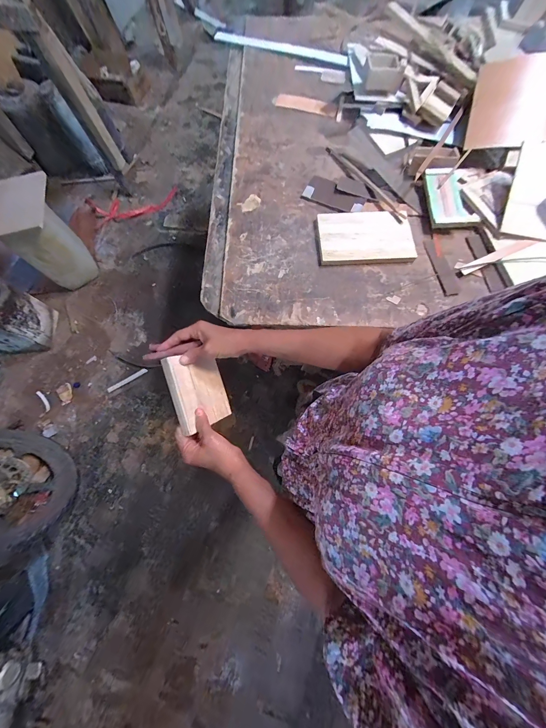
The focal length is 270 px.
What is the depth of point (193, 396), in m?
0.440
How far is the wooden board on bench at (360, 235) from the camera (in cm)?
68.2
